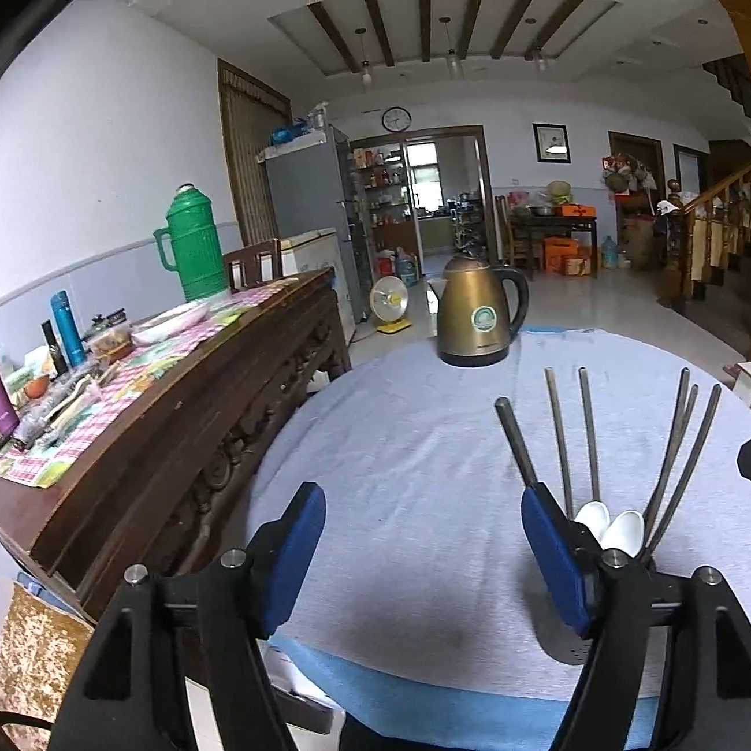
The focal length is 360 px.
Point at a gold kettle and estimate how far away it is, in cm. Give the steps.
Position in the image: (477, 332)
Edge pixels: (475, 258), (489, 364)
Size in the image = √((489 − 475)² + (364 − 258)²) = 107 px
Real size ≈ 21.6 cm
Distance = focal length × real size ÷ size in the image = 360 × 21.6 ÷ 107 = 72.7 cm
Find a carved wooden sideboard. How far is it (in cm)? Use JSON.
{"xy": [153, 494], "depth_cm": 29.2}
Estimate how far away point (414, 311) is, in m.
3.200
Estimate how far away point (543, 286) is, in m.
3.502
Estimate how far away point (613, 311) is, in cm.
269.5
